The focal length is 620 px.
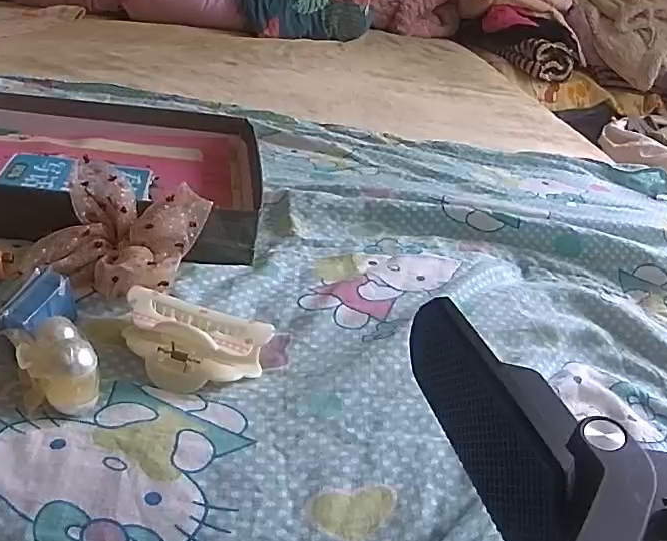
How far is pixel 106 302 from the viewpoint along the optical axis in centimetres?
32.0

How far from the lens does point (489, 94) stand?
1.092m

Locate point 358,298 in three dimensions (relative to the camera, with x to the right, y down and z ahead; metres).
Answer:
(0.015, 0.017, 0.369)

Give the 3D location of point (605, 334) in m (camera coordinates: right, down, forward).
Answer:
(0.184, 0.050, 0.385)

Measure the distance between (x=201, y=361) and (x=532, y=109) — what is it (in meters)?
0.917

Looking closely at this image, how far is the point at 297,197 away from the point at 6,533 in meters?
0.334

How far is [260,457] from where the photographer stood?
10.22 inches

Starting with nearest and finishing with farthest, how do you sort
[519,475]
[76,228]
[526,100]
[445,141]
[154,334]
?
[519,475], [154,334], [76,228], [445,141], [526,100]

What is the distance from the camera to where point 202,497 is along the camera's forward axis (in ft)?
0.769

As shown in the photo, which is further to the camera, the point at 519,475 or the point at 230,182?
the point at 230,182

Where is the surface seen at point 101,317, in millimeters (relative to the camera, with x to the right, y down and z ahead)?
(-120, 27, 310)

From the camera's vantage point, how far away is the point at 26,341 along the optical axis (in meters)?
0.253

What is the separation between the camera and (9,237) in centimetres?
35.1

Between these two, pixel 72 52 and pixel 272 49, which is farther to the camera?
pixel 272 49

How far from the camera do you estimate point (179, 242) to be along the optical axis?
0.342 meters

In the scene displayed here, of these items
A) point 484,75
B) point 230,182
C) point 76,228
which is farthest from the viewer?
point 484,75

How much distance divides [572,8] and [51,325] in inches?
74.44

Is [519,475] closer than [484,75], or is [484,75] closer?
[519,475]

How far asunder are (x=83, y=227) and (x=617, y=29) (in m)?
1.807

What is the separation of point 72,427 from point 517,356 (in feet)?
0.778

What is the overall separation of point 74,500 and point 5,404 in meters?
0.062

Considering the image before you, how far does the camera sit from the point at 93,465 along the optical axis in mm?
234

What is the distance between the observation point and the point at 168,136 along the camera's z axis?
0.557m
